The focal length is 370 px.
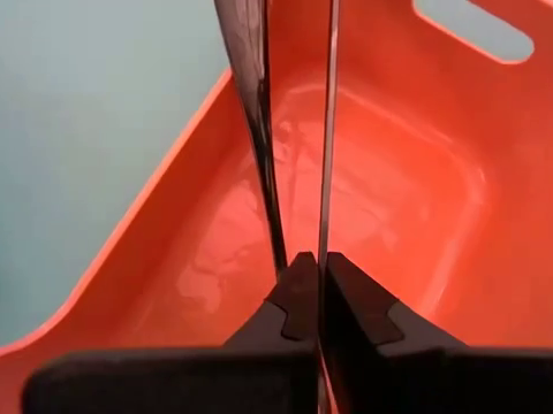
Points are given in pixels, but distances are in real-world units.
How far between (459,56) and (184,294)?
159 mm

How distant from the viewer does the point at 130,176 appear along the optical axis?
181 mm

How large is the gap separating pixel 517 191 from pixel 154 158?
17.5 centimetres

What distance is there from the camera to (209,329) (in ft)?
0.56

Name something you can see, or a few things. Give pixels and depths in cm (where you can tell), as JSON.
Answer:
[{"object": "thin dark utensil", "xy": [328, 129]}, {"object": "red tray", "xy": [522, 217], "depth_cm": 16.5}]

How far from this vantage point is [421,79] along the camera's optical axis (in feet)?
0.56

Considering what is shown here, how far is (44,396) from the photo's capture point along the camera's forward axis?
3.6cm

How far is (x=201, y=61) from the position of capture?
192 millimetres

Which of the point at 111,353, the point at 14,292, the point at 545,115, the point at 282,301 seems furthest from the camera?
the point at 14,292

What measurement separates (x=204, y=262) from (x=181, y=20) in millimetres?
127

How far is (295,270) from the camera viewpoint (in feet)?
0.28

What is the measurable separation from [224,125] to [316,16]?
0.06 m

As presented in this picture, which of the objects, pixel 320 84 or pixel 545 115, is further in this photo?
pixel 320 84

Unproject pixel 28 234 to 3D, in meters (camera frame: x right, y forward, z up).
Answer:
(-0.115, 0.175, -0.013)

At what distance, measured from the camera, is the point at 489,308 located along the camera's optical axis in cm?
16.2

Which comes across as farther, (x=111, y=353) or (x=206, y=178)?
(x=206, y=178)

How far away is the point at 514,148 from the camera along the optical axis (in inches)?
6.60

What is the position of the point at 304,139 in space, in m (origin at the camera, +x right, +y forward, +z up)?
(0.014, 0.187, 0.034)
